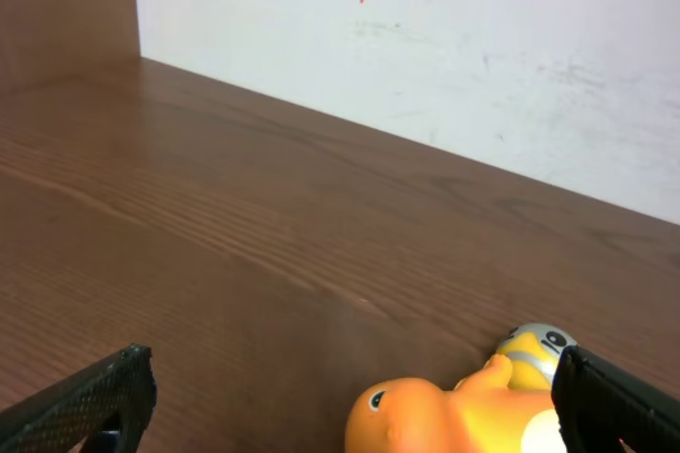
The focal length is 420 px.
As the gripper's camera sees it, which way, up or down, to aim at the orange toy at x=484, y=418? Pointing the TCP at the orange toy at x=484, y=418 means moving it in the image down.
Is the orange toy at x=484, y=418 located at the right of the gripper, in this picture? True or false? True
Along the line the hand is pointing, how far ahead of the fingertips does the orange toy at x=484, y=418 lie? To be level with the orange toy at x=484, y=418, the gripper must still advance 7.4 centimeters.
